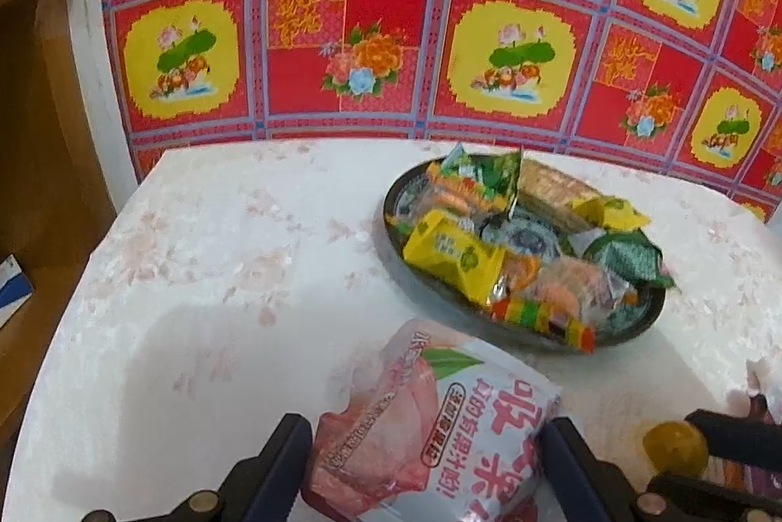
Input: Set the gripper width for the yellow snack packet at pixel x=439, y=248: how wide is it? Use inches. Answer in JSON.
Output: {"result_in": 1.0}
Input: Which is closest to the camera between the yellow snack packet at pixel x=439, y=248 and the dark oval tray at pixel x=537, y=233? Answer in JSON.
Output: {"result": "yellow snack packet"}
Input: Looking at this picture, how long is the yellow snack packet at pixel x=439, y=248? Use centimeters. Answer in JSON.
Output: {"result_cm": 4.6}
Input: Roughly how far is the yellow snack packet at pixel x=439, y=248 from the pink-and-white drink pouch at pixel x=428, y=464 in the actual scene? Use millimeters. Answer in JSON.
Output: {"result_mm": 108}
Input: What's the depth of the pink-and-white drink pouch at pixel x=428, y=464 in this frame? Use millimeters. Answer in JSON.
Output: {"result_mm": 99}
